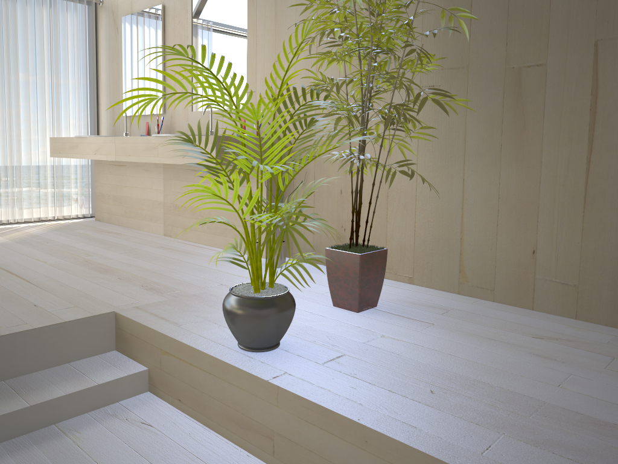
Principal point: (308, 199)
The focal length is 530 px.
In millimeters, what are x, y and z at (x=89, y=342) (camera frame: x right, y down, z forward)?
(-909, 590, 2207)

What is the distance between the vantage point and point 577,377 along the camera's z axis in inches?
66.4

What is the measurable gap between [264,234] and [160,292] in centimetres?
96

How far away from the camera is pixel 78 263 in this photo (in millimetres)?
3197

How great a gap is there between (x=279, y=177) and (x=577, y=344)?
1.27m

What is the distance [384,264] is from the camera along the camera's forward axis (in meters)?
2.39

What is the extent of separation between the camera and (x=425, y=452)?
4.10 feet

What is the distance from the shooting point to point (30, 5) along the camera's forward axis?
460 cm

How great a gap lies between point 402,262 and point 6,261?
2345 millimetres

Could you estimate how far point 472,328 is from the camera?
2.14 meters

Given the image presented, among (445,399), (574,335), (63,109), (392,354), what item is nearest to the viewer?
(445,399)

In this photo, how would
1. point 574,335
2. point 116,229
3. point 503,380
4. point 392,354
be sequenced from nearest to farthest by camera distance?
point 503,380 < point 392,354 < point 574,335 < point 116,229

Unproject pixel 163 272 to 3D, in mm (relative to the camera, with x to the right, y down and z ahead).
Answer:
(-824, 408, 3019)

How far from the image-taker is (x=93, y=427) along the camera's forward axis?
72.5 inches

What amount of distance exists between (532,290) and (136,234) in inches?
120

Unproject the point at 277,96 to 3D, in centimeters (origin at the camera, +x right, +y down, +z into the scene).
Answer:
(-10, -34, 178)

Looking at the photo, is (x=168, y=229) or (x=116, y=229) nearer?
(x=168, y=229)

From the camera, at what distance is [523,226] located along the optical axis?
2418 mm

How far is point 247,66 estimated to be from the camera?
366 cm

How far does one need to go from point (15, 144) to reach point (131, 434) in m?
3.66

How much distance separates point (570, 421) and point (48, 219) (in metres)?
4.59

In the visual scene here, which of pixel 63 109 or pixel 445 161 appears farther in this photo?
pixel 63 109

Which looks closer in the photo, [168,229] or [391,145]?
[391,145]
